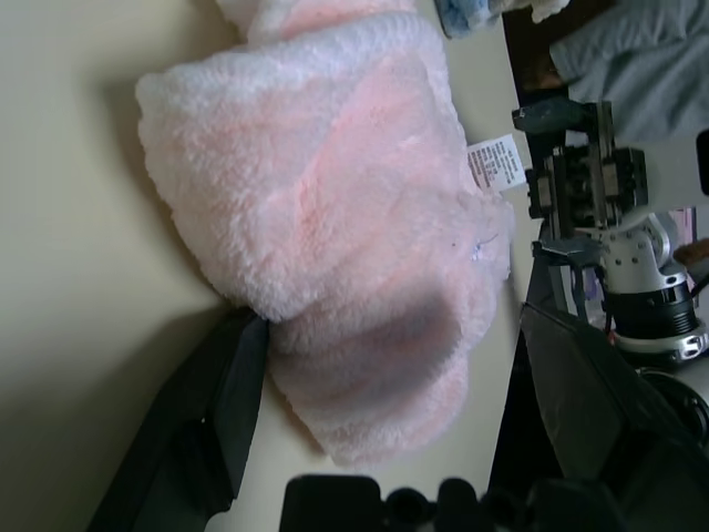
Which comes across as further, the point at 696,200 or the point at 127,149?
the point at 696,200

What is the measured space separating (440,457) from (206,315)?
0.18 m

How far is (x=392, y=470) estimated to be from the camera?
198 mm

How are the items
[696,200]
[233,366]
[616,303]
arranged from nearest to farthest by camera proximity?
[233,366] → [696,200] → [616,303]

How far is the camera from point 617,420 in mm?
73

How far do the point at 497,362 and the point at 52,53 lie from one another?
36.5 centimetres

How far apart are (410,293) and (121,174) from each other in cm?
7.9

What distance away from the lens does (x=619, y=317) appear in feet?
1.27

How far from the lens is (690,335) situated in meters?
0.36

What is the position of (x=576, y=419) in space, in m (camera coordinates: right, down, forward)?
(0.045, 0.029, 0.088)

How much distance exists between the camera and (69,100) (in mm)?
89

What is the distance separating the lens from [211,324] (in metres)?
0.12

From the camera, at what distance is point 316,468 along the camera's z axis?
15.4 cm

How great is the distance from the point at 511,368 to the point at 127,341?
38.0cm

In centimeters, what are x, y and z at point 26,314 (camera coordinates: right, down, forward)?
(-6.0, 0.7, 7.9)

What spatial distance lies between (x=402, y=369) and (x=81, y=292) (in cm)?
8.3

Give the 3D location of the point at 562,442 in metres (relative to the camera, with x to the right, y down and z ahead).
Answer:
(0.044, 0.036, 0.093)

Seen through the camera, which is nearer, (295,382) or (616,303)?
(295,382)

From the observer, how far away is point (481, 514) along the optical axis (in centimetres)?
6.2

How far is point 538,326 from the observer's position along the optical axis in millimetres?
109

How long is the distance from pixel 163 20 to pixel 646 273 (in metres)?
0.39

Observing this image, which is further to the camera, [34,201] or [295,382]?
[295,382]

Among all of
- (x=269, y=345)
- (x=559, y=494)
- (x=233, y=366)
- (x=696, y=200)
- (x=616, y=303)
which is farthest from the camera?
(x=616, y=303)
